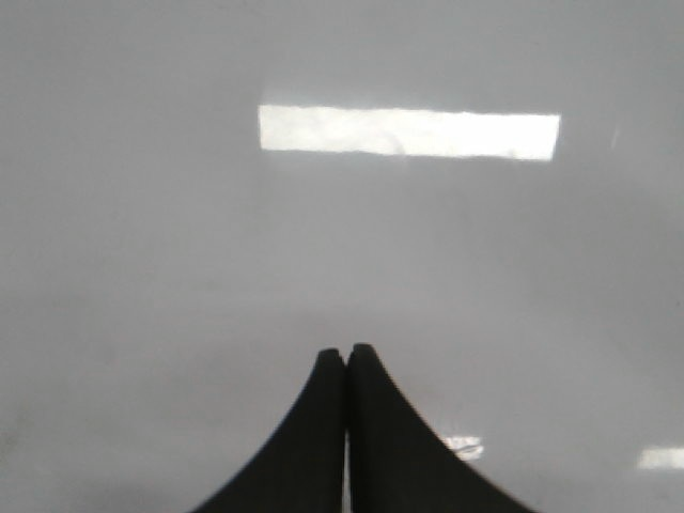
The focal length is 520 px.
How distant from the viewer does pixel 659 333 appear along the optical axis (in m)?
0.198

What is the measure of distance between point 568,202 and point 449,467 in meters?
0.169

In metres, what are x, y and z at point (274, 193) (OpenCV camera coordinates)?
(-0.030, -0.021, 0.217)

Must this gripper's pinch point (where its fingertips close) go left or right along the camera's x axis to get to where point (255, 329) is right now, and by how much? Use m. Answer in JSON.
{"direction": "left", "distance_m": 0.036}

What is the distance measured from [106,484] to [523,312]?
6.65 inches

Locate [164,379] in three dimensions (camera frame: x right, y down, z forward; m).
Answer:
(-0.070, 0.052, 0.202)

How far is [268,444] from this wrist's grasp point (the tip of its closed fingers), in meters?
0.041

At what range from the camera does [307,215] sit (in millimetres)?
216

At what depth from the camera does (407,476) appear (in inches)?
2.68

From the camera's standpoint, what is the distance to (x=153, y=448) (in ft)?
0.652

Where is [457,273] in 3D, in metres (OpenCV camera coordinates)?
(0.044, 0.011, 0.208)

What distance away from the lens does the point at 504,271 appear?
207mm

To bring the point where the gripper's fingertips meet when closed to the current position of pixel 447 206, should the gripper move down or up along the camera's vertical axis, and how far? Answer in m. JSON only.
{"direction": "up", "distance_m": 0.048}

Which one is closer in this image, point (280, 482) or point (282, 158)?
point (280, 482)

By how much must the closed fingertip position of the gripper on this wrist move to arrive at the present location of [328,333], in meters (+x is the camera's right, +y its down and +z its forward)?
(-0.008, 0.003, 0.088)

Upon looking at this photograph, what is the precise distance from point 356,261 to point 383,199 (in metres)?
0.029

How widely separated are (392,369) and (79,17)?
205 mm

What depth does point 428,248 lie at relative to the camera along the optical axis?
8.32 inches

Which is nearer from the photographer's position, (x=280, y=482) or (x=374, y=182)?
(x=280, y=482)

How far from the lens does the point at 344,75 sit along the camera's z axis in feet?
0.766

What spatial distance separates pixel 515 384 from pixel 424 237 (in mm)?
65

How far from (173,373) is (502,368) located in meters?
0.126

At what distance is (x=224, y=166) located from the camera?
0.217m

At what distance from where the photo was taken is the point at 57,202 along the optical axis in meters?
0.212
